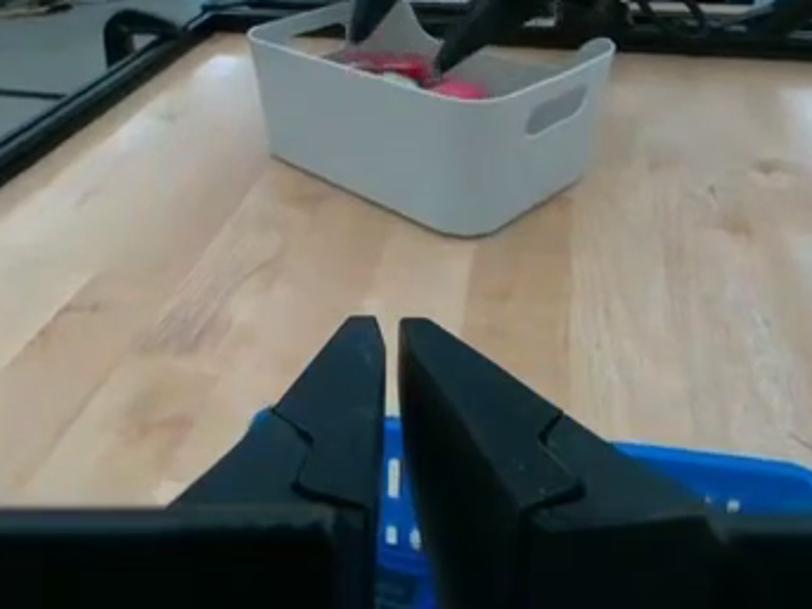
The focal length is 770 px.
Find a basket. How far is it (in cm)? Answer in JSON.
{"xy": [453, 162], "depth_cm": 39.0}
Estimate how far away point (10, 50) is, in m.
3.656
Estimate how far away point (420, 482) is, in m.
0.090
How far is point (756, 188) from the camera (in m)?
0.451
